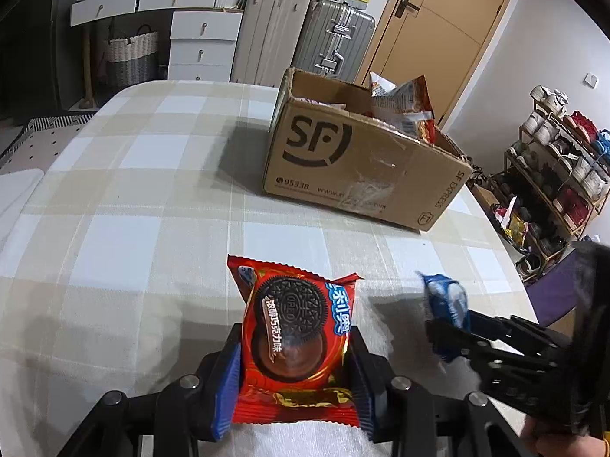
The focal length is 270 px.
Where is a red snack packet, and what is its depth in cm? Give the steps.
Pixel: (297, 318)
Endpoints: (242, 340), (347, 341)
Size in pixels = sqrt((347 - 242)^2 + (341 - 340)^2) = 105 px
Actual size ≈ 4.1 cm
Depth = focal length * actual size / size in pixels = 270 * 4.1 / 105 = 10.5 cm
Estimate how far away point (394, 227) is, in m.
0.330
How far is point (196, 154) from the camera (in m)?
0.317
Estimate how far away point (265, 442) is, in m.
0.156
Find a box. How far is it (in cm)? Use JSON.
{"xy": [330, 156], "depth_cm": 25.3}
